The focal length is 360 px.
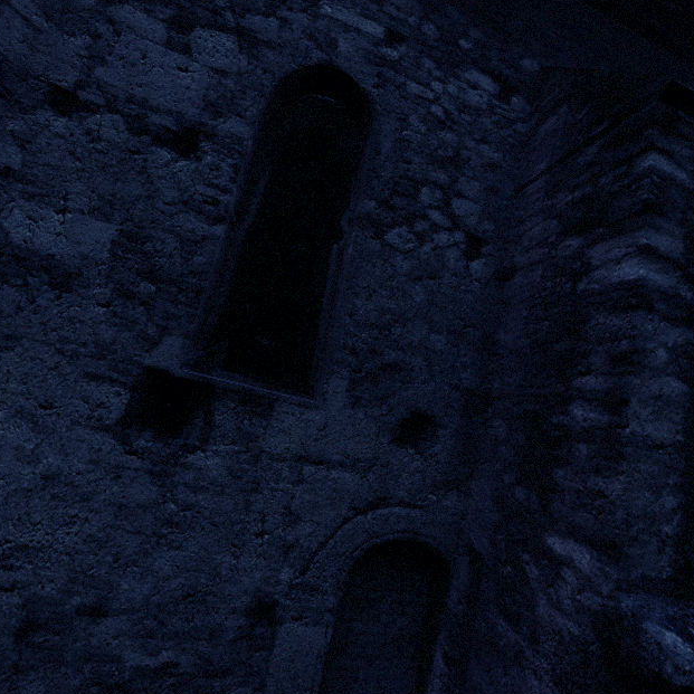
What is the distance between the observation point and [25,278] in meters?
2.25

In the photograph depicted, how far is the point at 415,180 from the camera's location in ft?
9.77

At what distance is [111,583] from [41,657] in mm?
521

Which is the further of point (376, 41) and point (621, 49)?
point (621, 49)

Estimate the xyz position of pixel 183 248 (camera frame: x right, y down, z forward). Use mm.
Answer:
(-1140, -686, 2495)

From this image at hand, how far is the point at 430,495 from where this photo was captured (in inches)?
111

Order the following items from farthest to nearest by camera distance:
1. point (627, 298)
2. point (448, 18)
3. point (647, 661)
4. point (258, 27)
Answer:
point (448, 18), point (258, 27), point (627, 298), point (647, 661)

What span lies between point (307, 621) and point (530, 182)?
12.6 ft

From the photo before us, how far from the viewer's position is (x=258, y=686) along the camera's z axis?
2410 millimetres

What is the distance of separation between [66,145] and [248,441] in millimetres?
2318

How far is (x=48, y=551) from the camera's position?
218 cm

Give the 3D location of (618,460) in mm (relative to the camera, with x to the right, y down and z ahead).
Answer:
(1360, 572, 1797)

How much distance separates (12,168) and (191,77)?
4.36 feet

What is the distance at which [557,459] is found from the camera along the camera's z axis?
214 cm

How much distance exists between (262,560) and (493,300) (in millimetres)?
2709

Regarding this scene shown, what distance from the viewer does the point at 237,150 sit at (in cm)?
263

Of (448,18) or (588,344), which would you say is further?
(448,18)

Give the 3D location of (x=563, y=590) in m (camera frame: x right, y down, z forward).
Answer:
(1.15, 1.30, 1.90)

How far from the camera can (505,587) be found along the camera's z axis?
2.26 metres

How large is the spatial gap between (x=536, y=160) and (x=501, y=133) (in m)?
0.47

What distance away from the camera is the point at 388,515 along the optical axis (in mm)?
2717

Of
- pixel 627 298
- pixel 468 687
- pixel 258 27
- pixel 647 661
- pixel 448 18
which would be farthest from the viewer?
pixel 448 18
